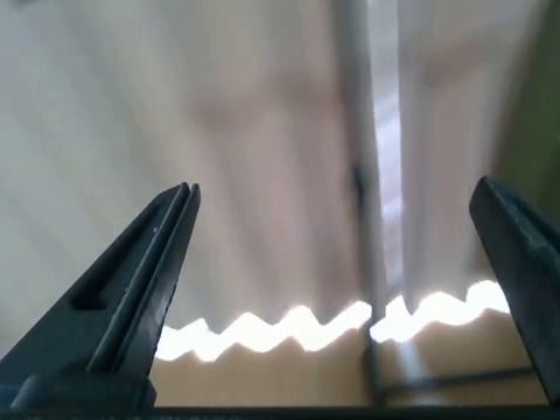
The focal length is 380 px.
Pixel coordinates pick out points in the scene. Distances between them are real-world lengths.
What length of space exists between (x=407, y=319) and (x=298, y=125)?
0.78 m

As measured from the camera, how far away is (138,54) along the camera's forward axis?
0.69m

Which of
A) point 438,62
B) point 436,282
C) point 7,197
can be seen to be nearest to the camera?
point 438,62

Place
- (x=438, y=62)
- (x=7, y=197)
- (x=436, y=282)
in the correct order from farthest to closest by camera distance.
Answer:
1. (x=436, y=282)
2. (x=7, y=197)
3. (x=438, y=62)

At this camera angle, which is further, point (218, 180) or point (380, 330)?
point (380, 330)

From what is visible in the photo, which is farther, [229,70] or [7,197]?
[7,197]

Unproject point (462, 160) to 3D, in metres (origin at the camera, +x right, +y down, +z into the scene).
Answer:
(0.425, -0.116, 0.851)

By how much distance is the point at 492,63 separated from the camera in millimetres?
703

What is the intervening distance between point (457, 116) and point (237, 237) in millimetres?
600

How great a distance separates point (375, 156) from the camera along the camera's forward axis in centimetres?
83.9

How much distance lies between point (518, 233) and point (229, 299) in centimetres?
109.0

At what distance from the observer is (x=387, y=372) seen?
1095 millimetres

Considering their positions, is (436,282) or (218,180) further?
(436,282)

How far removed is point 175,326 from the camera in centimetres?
125.9

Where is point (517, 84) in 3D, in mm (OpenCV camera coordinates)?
(484, -256, 734)

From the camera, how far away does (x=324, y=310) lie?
3.971 ft

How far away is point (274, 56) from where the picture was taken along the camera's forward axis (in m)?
0.69

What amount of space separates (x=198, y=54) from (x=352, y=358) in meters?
0.94

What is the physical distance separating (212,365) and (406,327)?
2.084 feet

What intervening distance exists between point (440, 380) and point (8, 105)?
4.031 ft

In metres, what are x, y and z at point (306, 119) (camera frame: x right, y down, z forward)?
(0.054, -0.185, 0.771)

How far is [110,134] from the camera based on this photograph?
2.596 ft

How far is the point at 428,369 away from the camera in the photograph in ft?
3.53
